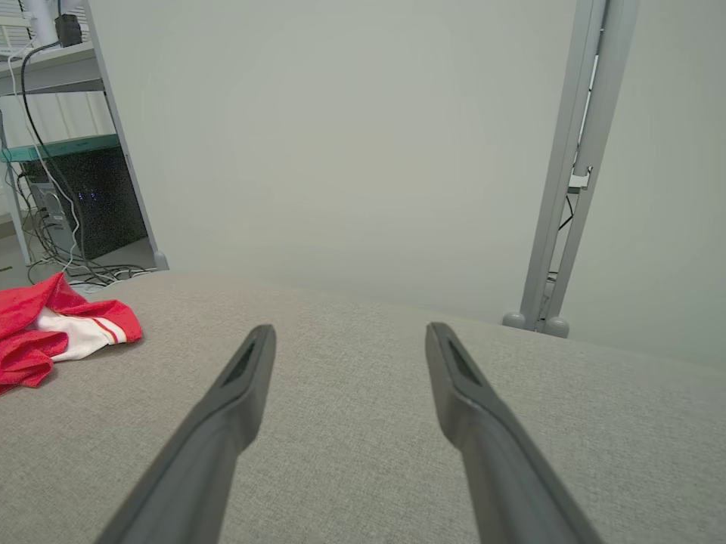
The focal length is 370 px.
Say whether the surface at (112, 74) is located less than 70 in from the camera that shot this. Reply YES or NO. YES.
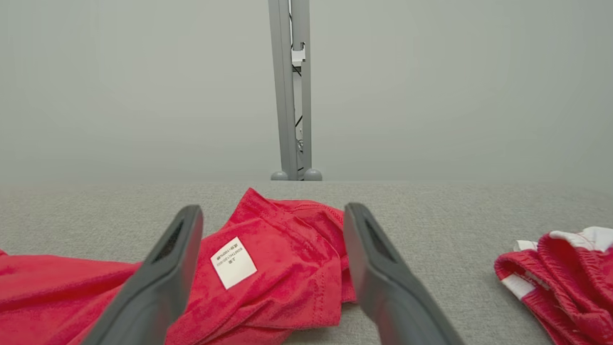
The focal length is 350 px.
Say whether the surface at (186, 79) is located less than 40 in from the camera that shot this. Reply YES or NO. YES.
